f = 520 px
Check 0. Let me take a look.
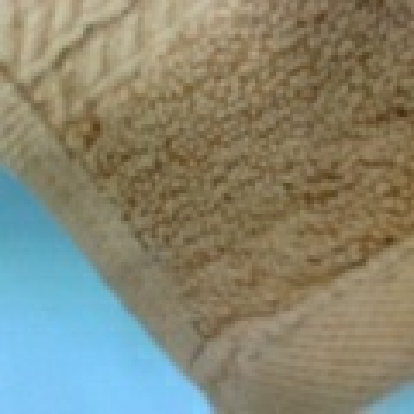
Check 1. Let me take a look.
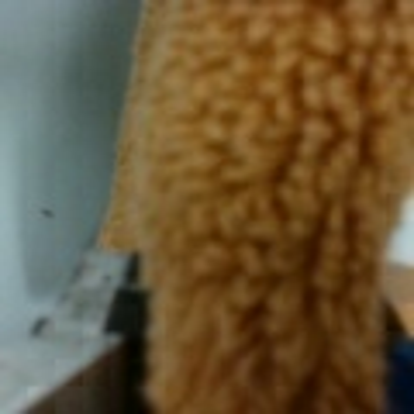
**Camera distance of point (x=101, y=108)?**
Close to 15.3 cm.

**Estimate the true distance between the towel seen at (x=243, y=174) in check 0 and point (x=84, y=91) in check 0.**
Somewhere around 2.4 cm.

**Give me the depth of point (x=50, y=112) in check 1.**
About 15.1 cm from the camera.

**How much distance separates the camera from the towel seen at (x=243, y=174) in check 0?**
I'd say 7.3 cm.

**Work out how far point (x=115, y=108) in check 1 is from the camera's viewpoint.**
That's 15.4 cm.

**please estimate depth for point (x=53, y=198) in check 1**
It's 16.1 cm away.

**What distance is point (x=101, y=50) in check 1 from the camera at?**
The depth is 14.7 cm.

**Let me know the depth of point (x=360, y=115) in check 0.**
Roughly 7.0 cm from the viewpoint.

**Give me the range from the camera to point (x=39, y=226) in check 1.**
About 16.5 cm.

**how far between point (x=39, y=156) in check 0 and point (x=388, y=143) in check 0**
About 4.7 cm apart.

